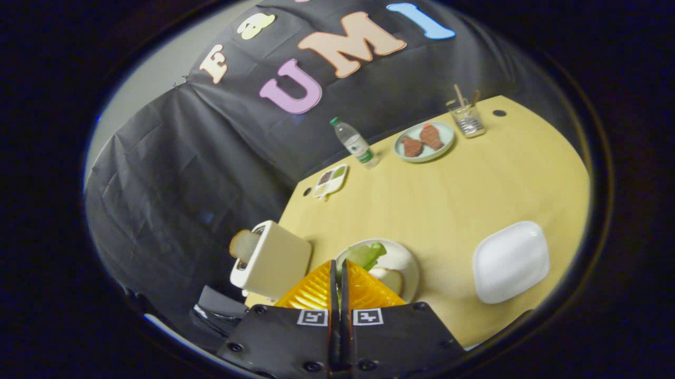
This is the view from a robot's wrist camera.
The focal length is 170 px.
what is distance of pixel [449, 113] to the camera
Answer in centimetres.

Estimated at 55.5cm.

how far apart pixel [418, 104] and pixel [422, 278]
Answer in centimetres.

approx 77.7cm

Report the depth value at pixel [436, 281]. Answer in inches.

Its depth is about 8.9in.

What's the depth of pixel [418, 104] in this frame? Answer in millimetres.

Maybe 625mm.

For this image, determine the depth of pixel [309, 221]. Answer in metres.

Depth: 0.599m.

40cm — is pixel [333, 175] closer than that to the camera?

nope

